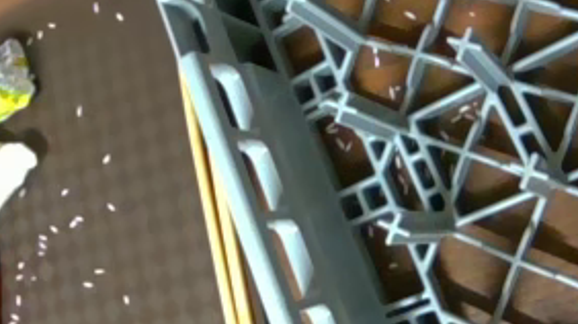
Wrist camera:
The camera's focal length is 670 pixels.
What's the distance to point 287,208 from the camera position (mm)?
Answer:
I'd say 299mm.
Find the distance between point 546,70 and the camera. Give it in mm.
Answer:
Roughly 314mm.
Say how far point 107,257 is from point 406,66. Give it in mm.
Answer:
It comes to 225mm.
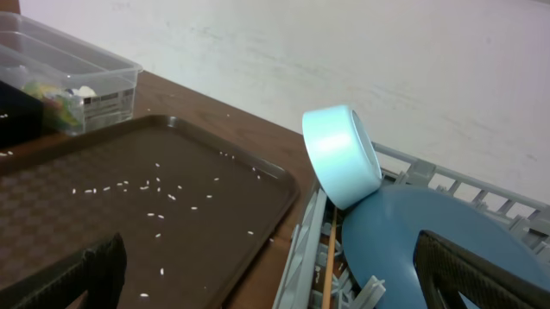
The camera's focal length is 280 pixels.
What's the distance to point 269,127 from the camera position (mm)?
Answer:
I'd say 630mm.
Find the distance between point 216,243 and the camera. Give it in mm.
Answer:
Roughly 310mm.
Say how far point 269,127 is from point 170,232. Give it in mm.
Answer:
It comes to 370mm.
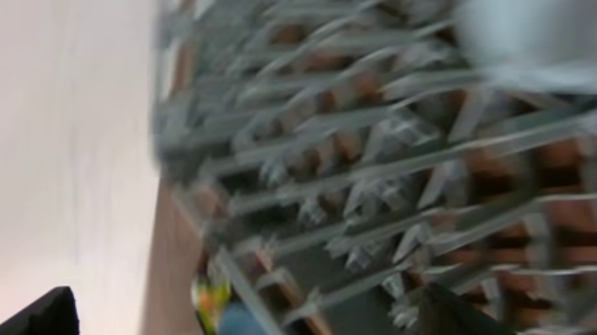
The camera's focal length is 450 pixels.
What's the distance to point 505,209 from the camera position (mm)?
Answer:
I'd say 275mm.
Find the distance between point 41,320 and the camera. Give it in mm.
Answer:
Roughly 73mm.
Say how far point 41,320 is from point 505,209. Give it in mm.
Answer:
It comes to 261mm.
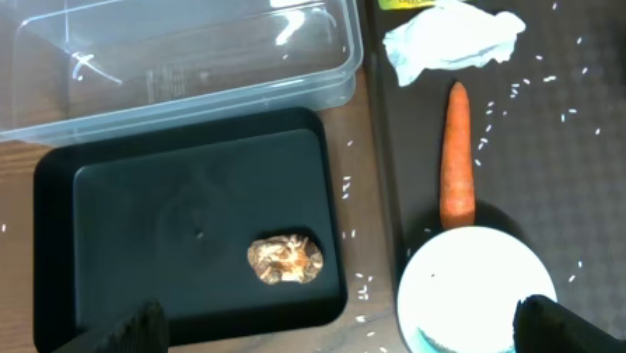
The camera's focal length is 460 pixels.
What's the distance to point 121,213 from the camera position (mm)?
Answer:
I'd say 451mm.
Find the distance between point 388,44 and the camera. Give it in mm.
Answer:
Roughly 423mm.
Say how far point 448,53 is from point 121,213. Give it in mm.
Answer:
It comes to 347mm.
